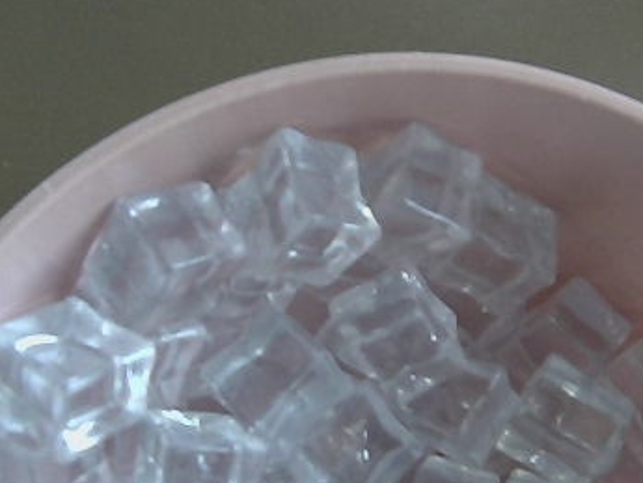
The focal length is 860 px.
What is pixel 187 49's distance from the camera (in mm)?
256

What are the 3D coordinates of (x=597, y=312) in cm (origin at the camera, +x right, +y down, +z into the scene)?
(6.7, 1.7, 20.4)

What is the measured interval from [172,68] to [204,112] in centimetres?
10.8

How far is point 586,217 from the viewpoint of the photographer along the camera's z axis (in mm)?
188

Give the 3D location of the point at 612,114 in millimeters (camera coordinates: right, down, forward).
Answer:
(52, -23, 152)

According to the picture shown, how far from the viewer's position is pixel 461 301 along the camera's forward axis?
0.196 metres

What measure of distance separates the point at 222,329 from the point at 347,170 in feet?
0.147

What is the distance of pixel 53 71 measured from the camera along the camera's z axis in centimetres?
25.4

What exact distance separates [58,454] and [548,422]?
0.356 feet

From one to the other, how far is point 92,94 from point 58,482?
12.0 centimetres

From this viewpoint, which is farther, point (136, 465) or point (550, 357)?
point (550, 357)

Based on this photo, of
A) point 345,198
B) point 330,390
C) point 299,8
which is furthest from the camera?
point 299,8

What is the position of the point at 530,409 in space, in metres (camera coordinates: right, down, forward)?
(0.050, 0.040, 0.200)

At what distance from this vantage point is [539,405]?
200 millimetres

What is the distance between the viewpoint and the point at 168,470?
182mm

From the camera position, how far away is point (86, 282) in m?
0.174

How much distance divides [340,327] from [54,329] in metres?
0.060

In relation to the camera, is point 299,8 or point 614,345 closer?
point 614,345

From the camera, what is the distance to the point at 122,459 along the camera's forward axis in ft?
0.597

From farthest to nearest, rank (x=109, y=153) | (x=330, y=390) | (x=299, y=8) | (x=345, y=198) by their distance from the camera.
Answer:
(x=299, y=8)
(x=330, y=390)
(x=345, y=198)
(x=109, y=153)

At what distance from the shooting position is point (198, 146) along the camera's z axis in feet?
0.526

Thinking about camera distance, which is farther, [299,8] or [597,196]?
[299,8]

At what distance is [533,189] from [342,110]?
0.049 metres
